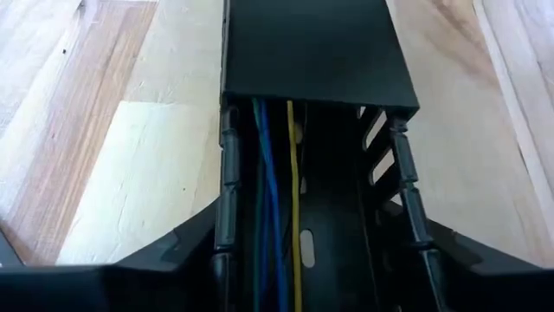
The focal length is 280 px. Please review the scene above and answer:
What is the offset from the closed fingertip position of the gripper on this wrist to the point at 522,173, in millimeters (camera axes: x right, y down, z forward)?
(123, -11, 42)

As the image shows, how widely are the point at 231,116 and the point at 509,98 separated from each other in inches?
7.08

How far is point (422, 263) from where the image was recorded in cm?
7.0

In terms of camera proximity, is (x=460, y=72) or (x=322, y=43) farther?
(x=460, y=72)

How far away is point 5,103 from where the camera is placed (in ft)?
0.508

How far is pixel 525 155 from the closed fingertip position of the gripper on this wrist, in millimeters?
137

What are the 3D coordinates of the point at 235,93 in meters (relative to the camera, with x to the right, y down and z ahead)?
(-0.012, -0.017, 0.074)

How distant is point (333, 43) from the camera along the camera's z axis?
0.088 metres

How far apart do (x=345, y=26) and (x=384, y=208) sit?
6.1 cm

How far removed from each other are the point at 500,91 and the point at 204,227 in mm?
192

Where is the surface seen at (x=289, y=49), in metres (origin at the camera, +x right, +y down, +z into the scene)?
(0.003, -0.033, 0.084)

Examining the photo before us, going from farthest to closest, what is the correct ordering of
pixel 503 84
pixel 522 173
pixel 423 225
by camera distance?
pixel 503 84, pixel 522 173, pixel 423 225

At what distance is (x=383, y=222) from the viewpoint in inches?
3.51

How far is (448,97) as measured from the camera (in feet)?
0.554

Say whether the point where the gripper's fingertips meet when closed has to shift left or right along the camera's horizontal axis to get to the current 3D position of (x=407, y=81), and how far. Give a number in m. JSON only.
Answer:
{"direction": "right", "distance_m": 0.028}

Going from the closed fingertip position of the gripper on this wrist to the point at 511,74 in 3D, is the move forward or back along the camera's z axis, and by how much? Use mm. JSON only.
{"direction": "forward", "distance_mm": 65}

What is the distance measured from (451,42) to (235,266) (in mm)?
200

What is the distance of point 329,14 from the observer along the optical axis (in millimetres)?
95

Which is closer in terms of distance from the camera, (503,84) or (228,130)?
(228,130)

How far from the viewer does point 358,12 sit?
97 mm

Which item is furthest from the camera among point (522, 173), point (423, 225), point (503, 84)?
point (503, 84)

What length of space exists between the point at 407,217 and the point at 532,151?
13.6 centimetres

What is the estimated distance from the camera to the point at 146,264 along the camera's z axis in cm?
5.7

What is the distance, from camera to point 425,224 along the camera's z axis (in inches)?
2.85

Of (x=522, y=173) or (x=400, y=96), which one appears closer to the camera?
(x=400, y=96)

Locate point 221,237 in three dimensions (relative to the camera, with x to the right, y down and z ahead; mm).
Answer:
(-14, 19, 68)
